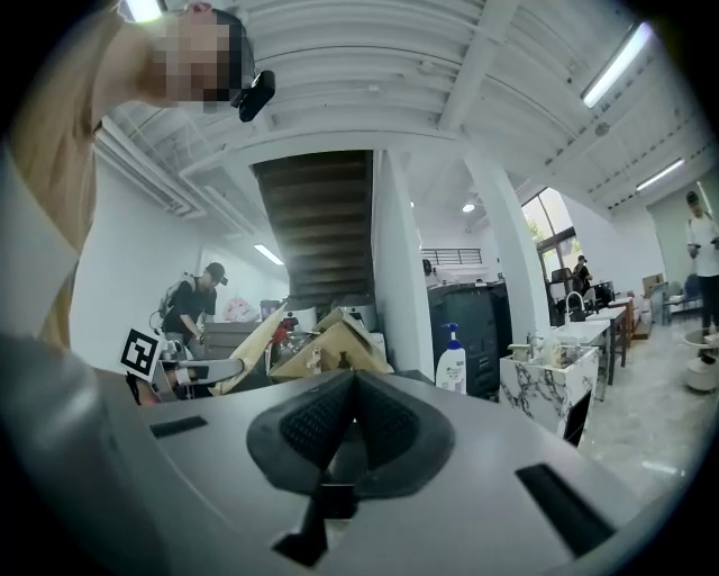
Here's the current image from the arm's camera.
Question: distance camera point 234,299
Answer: It's about 44.3 inches away.

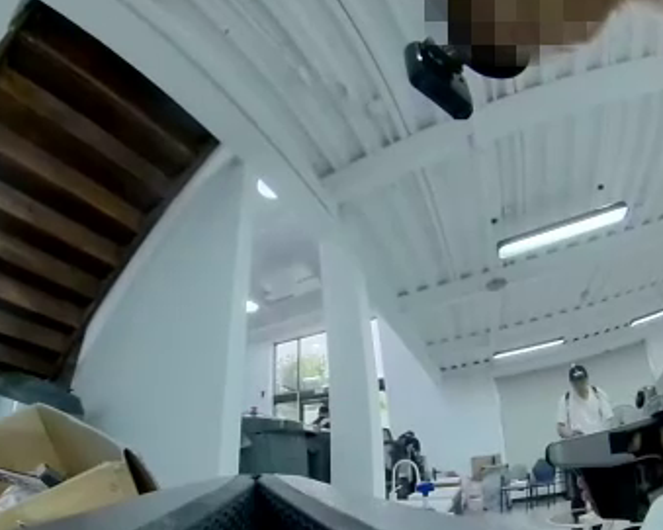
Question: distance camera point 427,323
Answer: It's about 168.1 inches away.

